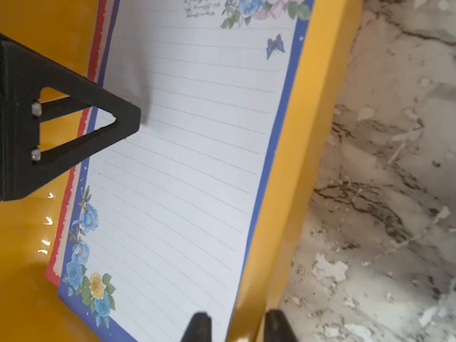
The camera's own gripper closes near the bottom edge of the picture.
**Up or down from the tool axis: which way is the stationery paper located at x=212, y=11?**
Up.

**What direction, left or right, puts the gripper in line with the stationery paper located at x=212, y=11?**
Left.

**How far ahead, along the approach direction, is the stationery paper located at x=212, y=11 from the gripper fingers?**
Roughly 12.5 cm.

